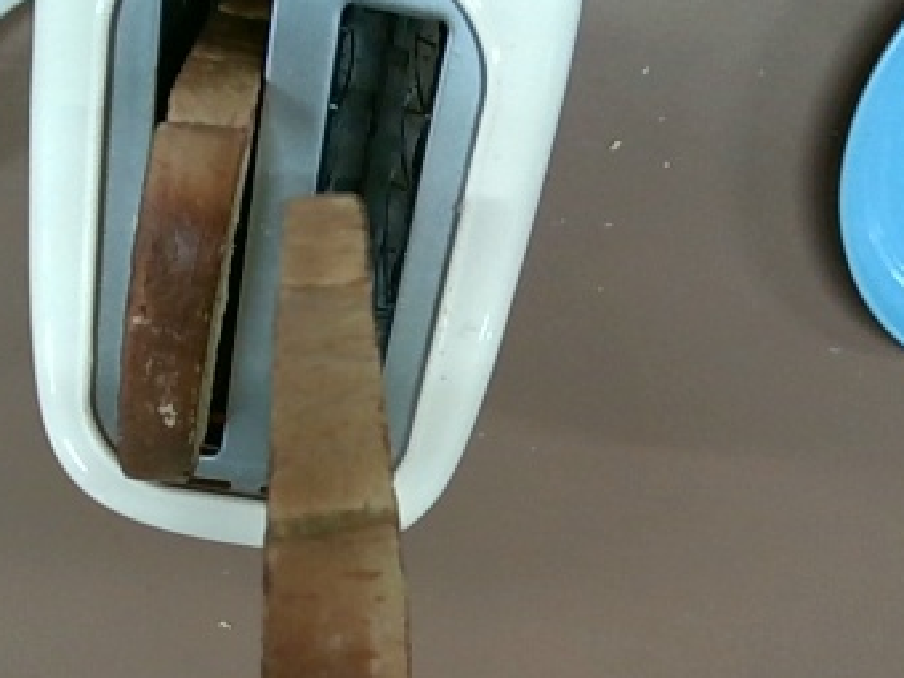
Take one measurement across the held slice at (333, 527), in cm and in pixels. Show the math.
True size ≈ 1.6 cm
Edge pixels: (266, 526), (396, 528)
Size in the image = sqrt((396 - 266)^2 + (528 - 526)^2) = 130 px
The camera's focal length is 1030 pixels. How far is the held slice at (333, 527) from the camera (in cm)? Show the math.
Distance from the camera = focal length * true size / size in the image = 1030 * 1.6 / 130 = 12.7 cm
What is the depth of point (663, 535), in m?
0.50
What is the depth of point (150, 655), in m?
0.54
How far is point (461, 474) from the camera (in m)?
0.48
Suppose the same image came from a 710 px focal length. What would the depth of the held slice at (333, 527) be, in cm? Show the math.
Distance from the camera = focal length * true size / size in the image = 710 * 1.6 / 130 = 8.7 cm
